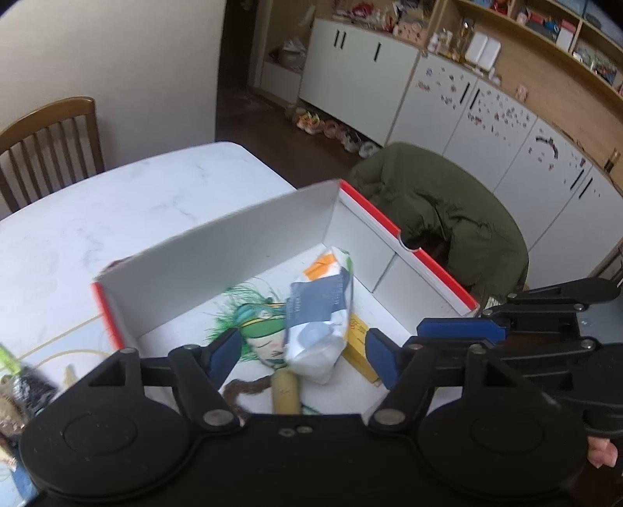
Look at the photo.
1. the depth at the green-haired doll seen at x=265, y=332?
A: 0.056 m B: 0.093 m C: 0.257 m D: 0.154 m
C
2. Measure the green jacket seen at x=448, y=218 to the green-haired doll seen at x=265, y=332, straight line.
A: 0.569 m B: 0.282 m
A
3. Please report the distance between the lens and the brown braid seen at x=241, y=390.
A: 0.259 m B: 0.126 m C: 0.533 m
A
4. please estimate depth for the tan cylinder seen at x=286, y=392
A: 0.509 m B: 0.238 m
B
